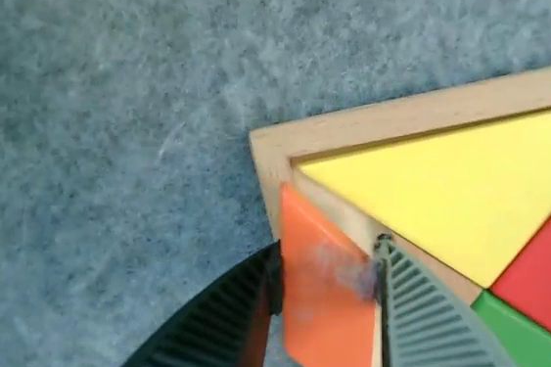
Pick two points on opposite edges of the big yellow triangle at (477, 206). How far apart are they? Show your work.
Actual size ≈ 4.8 cm
Opposite edges: (461, 128), (493, 281)
Size in the image = √((493 - 461)² + (281 - 128)²) = 156 px
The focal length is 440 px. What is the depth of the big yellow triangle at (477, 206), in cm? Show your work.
Distance = focal length × actual size / size in the image = 440 × 4.8 / 156 = 13.5 cm
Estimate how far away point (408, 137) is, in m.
0.126
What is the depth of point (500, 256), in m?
0.132
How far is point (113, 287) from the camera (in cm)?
15.6
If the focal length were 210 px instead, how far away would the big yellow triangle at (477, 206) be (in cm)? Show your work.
Distance = focal length × actual size / size in the image = 210 × 4.8 / 156 = 6.5 cm
